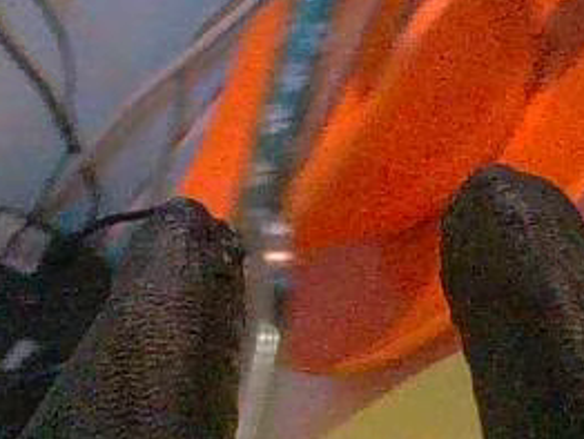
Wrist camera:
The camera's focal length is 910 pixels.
(1) The point at (177, 295): more than 10 cm from the lens or not?
A) No
B) Yes
Solution: A) No
(2) How far apart are the point at (531, 43) and the point at (21, 192) in real space, point to point?
A) 39 cm
B) 71 cm
Solution: A) 39 cm
(3) Along the viewing direction, how far away is the point at (531, 43)?
A) 26 cm
B) 11 cm
C) 39 cm
D) 17 cm
Solution: A) 26 cm
